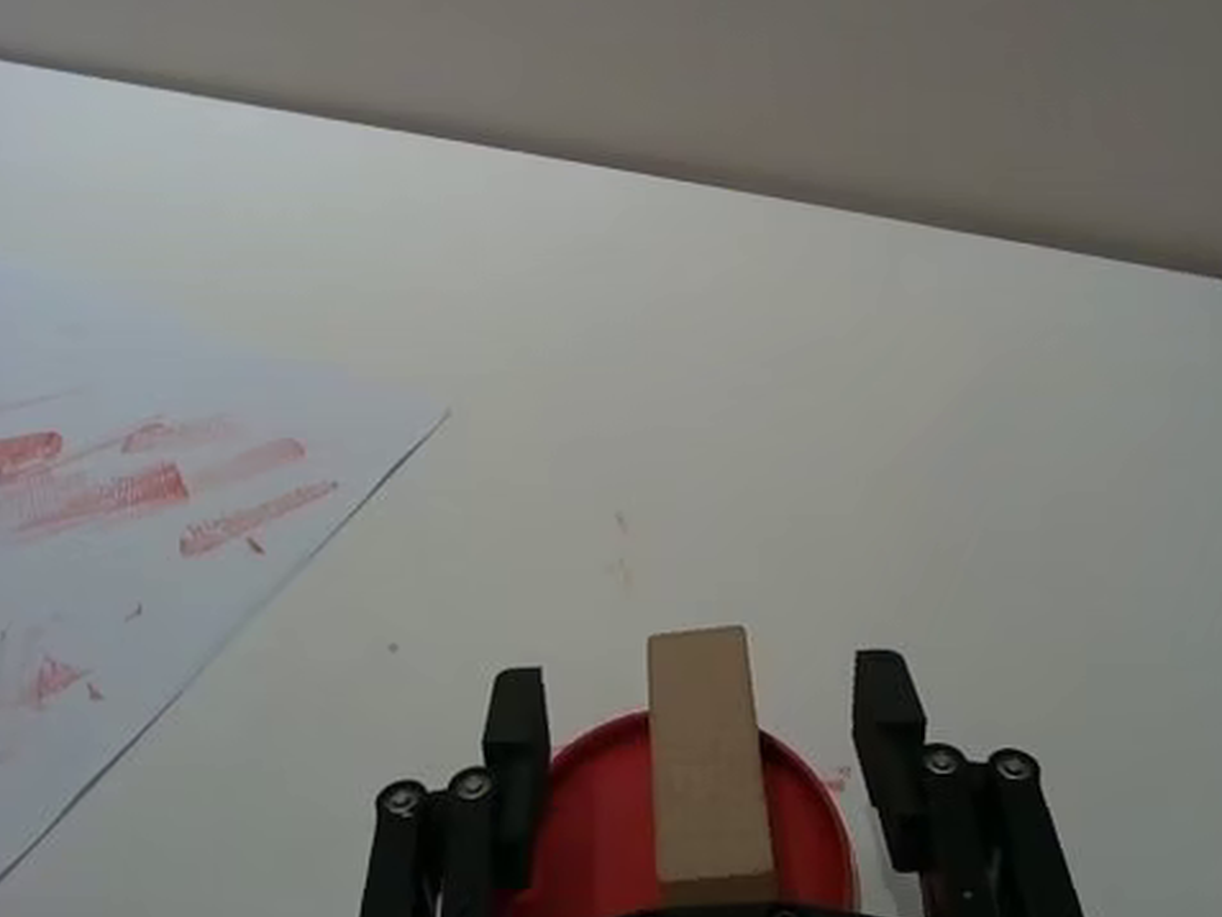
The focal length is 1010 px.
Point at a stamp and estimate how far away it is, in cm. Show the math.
Position in the image: (705, 759)
Edge pixels: (653, 772), (760, 763)
Span in pixels = √((760 - 653)² + (772 - 763)²) = 107 px
Real span ≈ 1.6 cm
Distance = focal length · real span / span in pixels = 1010 · 1.6 / 107 = 15.1 cm
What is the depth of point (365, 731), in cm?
22.0
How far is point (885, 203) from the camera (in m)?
0.372
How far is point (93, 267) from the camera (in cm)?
36.8
